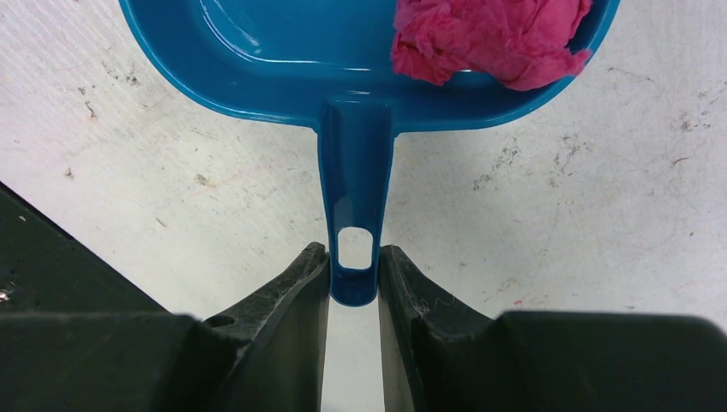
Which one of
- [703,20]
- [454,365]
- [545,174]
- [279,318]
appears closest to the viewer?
[454,365]

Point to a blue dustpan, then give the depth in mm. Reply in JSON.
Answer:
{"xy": [256, 51], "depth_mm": 111}

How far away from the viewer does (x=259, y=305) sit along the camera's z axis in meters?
0.084

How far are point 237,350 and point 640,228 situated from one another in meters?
0.233

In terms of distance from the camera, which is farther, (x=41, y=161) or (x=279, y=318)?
(x=41, y=161)

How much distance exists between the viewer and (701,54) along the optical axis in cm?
15.0

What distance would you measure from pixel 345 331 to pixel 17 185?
0.212 meters

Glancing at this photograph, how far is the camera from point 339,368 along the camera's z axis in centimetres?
29.6

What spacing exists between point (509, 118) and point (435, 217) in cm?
11.2

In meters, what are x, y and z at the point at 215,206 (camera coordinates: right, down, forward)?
(-0.079, 0.000, 0.203)

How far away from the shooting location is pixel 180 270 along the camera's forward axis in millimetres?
234

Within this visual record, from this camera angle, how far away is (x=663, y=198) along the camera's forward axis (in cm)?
19.2

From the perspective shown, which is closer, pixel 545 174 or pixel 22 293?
pixel 545 174

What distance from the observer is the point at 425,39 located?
0.088m

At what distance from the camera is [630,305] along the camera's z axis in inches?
9.55

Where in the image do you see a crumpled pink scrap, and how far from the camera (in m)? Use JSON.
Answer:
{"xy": [489, 38], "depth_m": 0.081}

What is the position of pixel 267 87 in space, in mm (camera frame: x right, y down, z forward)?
(-27, -34, 106)

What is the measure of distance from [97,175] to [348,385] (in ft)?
0.792

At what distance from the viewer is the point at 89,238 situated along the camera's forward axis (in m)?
0.219
